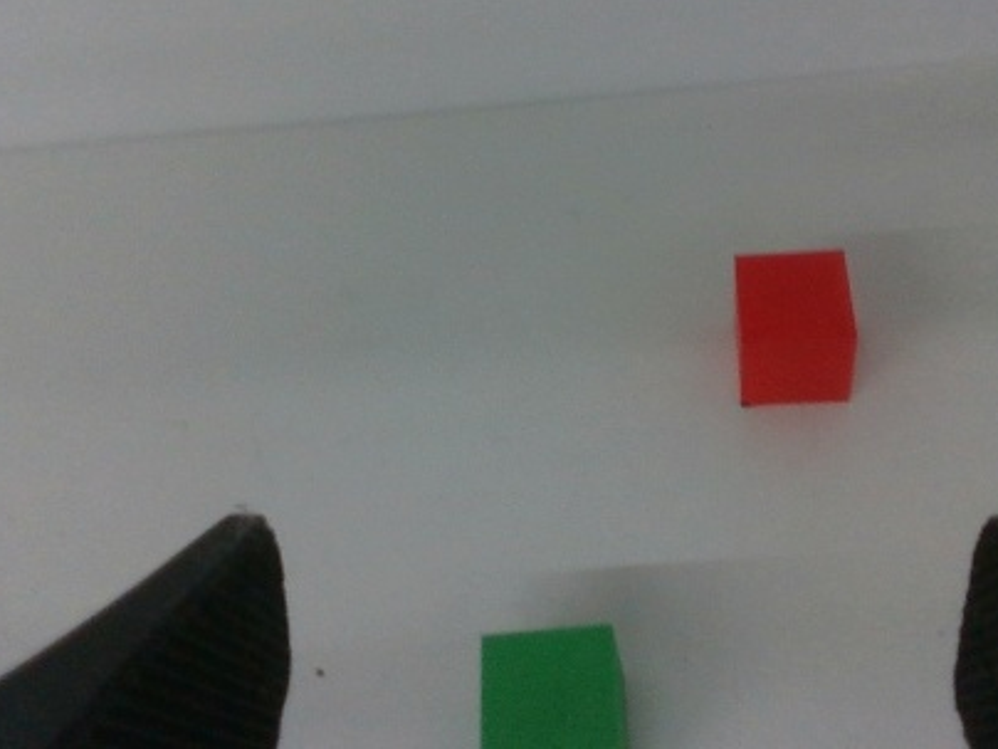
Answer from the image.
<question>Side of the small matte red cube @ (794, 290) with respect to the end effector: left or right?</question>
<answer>right</answer>
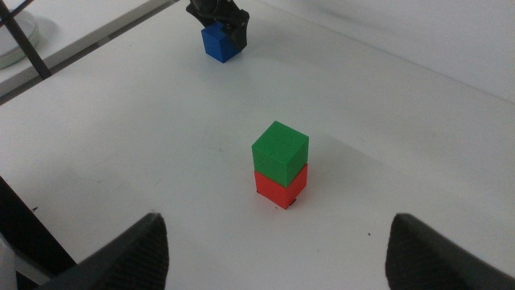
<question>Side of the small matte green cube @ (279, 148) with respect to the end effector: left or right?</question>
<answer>right</answer>
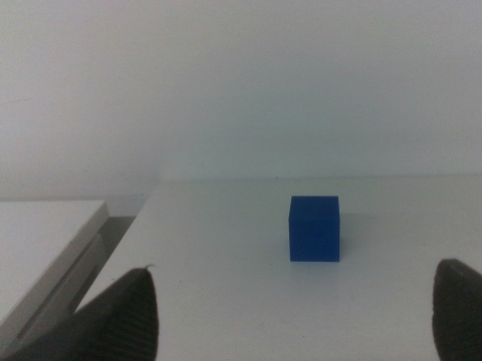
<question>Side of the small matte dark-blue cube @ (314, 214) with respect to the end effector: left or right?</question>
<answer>right</answer>
